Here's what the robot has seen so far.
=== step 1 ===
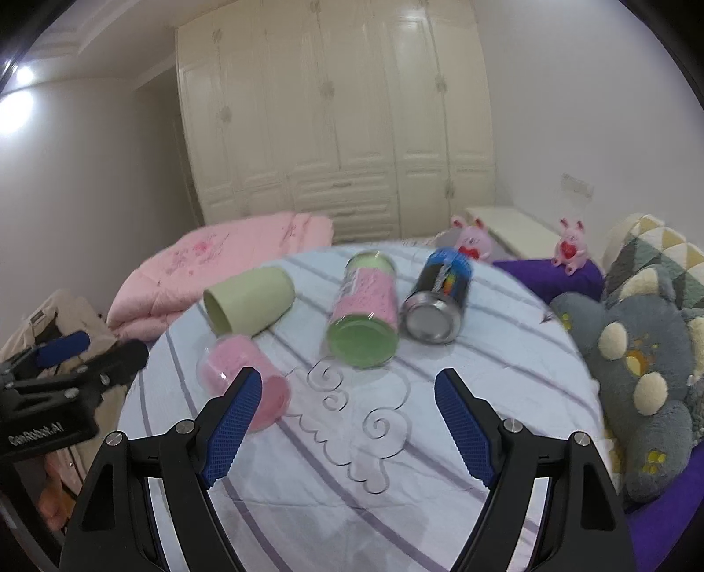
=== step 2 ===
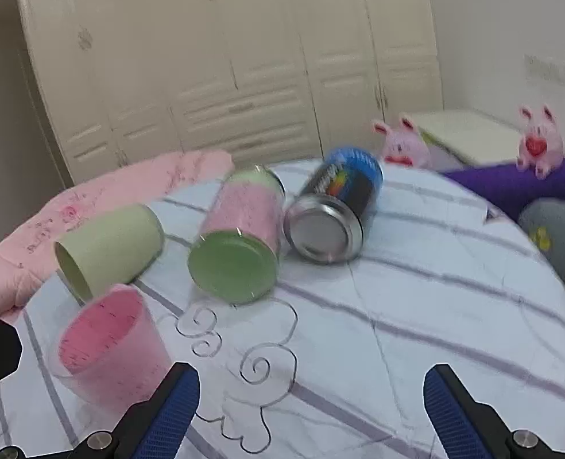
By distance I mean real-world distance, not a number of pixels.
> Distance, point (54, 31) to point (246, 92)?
About 130.6 centimetres.
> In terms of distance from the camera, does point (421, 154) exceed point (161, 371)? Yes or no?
Yes.
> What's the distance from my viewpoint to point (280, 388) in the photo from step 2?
About 18.6 centimetres.
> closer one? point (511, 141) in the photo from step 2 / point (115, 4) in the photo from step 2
Point (511, 141) in the photo from step 2.
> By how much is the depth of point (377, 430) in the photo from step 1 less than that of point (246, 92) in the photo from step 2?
168.3 centimetres.
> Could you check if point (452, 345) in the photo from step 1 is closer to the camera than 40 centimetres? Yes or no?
Yes.
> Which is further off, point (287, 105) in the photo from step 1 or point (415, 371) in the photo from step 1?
Point (287, 105) in the photo from step 1.
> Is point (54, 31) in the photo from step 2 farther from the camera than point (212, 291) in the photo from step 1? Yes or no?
Yes.
